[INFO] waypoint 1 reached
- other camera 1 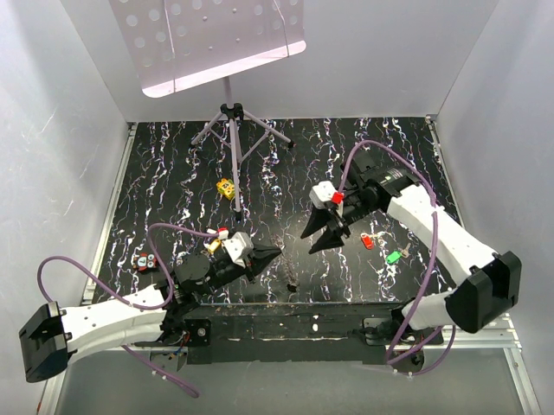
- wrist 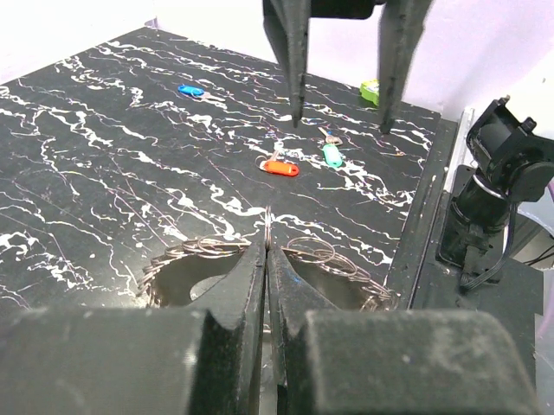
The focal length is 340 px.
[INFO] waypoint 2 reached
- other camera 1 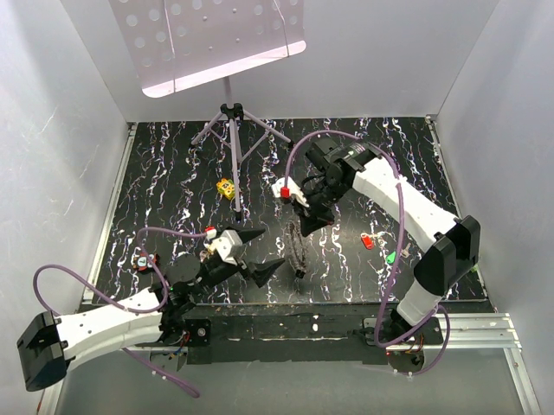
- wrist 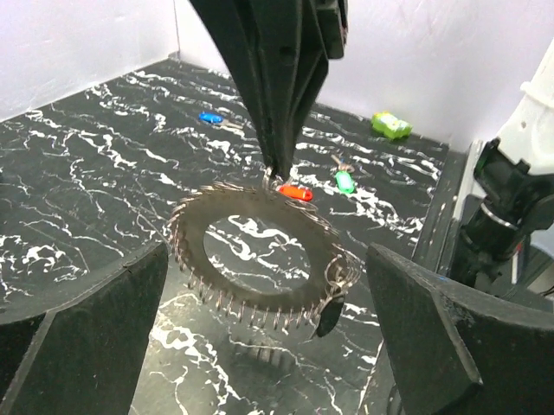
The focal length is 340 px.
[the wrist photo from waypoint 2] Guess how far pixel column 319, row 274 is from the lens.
Looking through the camera, pixel column 319, row 274 is about 23.9 cm away.
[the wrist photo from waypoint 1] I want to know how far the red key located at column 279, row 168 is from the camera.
The depth at the red key located at column 279, row 168 is 47.8 cm.
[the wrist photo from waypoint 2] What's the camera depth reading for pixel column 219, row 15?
From the lens, pixel column 219, row 15 is about 14.8 cm away.
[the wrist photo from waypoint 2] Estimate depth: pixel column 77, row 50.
The distance from the camera to pixel column 77, row 50 is 66.9 cm.
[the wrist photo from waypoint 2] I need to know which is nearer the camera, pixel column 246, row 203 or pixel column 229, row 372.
The nearer to the camera, of pixel column 246, row 203 and pixel column 229, row 372, is pixel column 246, row 203.
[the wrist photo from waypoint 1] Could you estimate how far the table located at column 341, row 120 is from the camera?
Measured from the camera, the table located at column 341, row 120 is 58.1 cm away.
